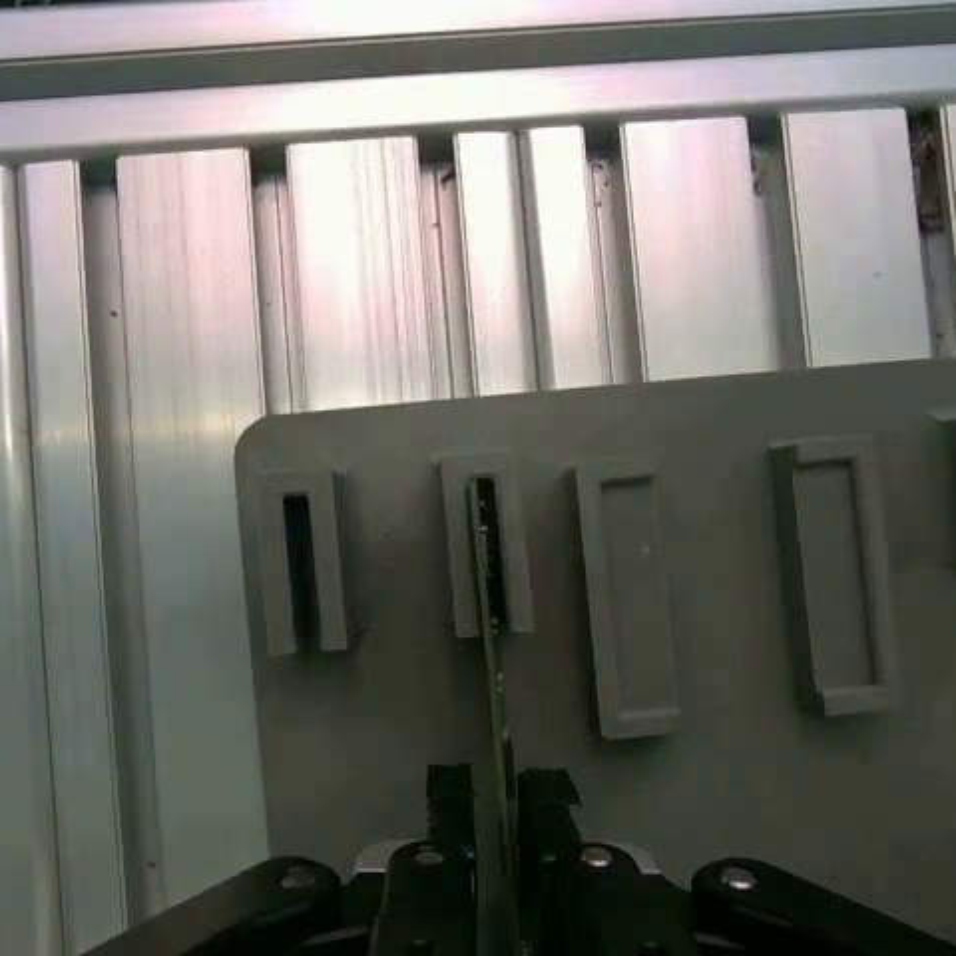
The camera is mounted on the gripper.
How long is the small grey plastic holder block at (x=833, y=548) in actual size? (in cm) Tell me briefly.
My estimate is 5.9 centimeters.
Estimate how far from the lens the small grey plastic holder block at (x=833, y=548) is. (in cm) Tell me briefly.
Around 16.9 centimeters.
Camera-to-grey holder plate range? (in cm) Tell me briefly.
I'd say 17.4 centimeters.
